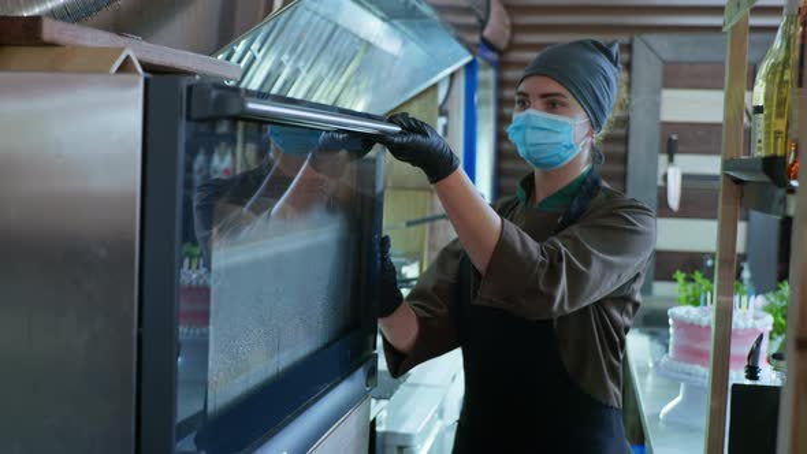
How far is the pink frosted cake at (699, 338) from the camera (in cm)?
319.7
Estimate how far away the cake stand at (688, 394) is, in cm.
308.8
